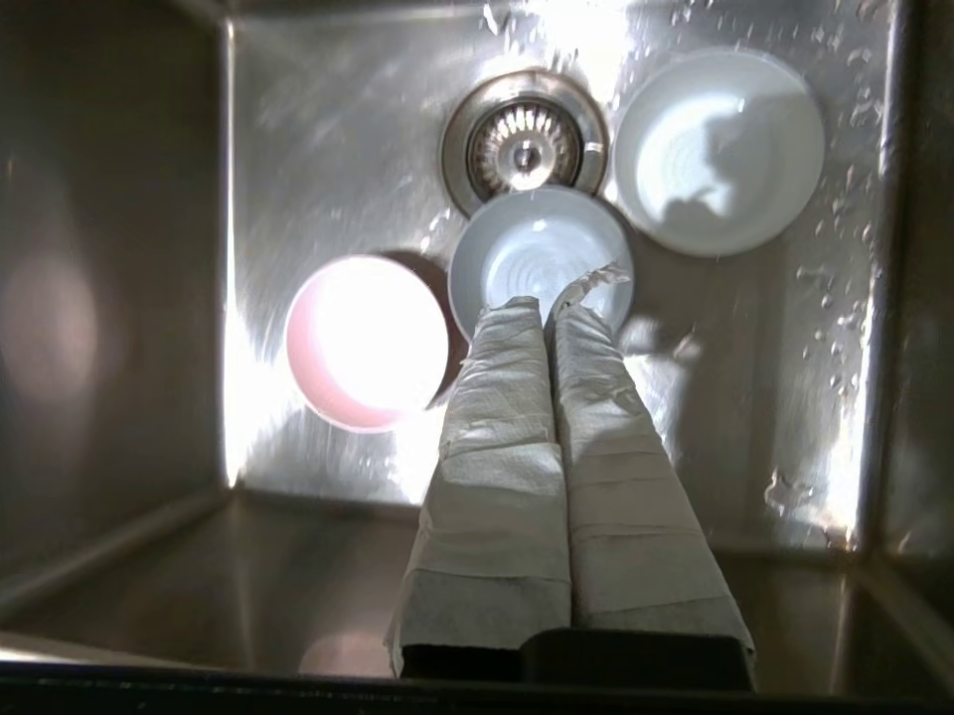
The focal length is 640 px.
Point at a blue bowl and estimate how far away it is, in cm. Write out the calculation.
Pixel: (538, 249)
Edges: (448, 276), (624, 234)
Apparent size = sqrt((624 - 448)^2 + (276 - 234)^2) = 181 px
Actual size: about 12.1 cm
Depth = focal length * actual size / apparent size = 640 * 12.1 / 181 = 42.8 cm
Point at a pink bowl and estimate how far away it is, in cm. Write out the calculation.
Pixel: (365, 344)
Edges: (366, 255), (366, 432)
Apparent size = 432 - 255 = 177 px
Actual size: about 12.8 cm
Depth = focal length * actual size / apparent size = 640 * 12.8 / 177 = 46.3 cm
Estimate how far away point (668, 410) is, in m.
0.450
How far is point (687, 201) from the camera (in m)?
0.417
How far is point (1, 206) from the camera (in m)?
0.347
